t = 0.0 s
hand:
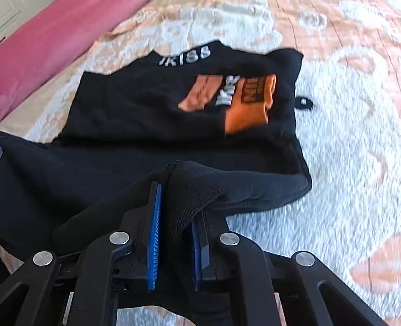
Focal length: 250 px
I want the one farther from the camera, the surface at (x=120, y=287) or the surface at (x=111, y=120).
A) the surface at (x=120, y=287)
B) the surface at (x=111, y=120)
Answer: B)
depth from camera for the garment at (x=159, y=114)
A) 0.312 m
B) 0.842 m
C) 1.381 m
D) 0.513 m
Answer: A)
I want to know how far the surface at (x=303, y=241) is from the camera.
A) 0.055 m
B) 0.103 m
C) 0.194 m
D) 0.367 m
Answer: C)
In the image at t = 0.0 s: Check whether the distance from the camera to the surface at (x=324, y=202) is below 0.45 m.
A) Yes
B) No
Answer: A)
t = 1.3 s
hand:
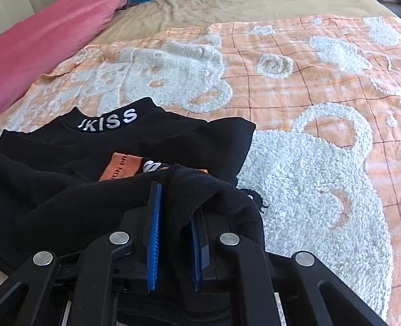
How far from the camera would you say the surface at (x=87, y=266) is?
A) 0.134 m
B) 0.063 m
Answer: B)
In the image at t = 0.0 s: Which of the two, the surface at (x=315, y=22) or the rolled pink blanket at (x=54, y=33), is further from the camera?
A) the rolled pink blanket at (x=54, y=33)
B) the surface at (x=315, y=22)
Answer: A)
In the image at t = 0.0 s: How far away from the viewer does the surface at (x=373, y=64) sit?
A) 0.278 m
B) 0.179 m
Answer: A)
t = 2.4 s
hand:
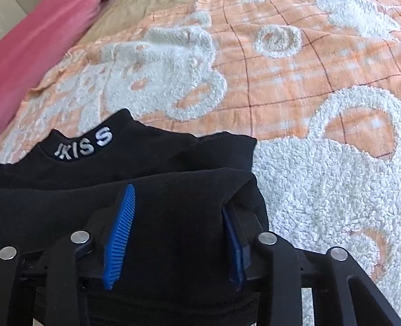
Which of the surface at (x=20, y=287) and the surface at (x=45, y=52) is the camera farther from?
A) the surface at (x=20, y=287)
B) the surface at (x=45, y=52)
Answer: B)
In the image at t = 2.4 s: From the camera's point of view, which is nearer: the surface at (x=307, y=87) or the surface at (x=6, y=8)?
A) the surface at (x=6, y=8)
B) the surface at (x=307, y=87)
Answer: B)
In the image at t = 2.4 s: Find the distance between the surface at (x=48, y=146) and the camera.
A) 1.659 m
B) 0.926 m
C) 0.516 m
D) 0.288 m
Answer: D)
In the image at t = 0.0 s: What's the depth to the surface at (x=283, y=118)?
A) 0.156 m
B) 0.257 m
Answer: B)
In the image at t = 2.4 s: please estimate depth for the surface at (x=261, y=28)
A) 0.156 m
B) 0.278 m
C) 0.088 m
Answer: B)
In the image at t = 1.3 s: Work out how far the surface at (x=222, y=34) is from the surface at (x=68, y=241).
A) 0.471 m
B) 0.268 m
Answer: A)
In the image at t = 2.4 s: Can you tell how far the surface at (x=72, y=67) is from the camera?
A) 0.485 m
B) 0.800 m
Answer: A)
